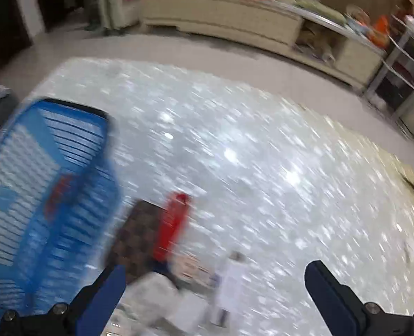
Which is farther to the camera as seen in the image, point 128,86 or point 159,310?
point 128,86

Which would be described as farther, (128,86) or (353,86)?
(353,86)

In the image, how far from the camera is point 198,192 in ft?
0.98

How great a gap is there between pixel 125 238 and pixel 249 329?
0.19 m

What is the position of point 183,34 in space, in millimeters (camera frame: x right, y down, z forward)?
(-199, -1120, 1511)

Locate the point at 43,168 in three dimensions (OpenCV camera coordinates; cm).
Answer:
(-27.9, -1.2, 28.9)

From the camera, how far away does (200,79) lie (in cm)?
43.5

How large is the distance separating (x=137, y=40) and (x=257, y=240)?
70.54 inches

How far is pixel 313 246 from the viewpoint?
26.1cm

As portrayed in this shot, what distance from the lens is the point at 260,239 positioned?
0.871 feet

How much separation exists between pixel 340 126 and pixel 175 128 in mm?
338

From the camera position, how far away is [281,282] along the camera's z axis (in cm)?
23.6

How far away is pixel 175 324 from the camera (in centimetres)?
18.7

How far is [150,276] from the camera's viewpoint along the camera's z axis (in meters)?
0.21

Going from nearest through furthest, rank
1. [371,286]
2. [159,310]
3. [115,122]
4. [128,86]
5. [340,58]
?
[159,310] → [371,286] → [115,122] → [128,86] → [340,58]

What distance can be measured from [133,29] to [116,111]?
1769 millimetres

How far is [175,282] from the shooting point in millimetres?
215

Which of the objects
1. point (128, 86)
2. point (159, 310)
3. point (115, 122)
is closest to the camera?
point (159, 310)

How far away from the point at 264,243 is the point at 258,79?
121.6 cm

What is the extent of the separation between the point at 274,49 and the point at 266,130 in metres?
1.35

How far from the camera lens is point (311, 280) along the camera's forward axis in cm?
8.7

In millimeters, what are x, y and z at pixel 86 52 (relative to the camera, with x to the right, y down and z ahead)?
(-1039, -1039, 1442)

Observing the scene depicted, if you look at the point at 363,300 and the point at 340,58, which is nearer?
the point at 363,300
